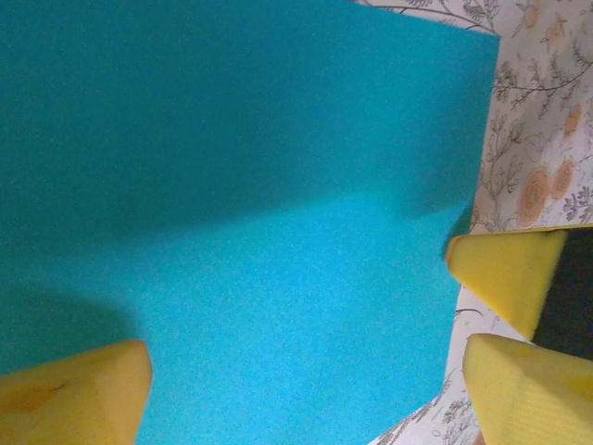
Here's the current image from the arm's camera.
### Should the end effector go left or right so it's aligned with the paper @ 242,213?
left

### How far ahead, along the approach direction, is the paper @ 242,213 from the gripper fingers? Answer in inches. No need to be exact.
1 inch

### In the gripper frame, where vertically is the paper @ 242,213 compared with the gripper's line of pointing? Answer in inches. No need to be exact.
1 inch up

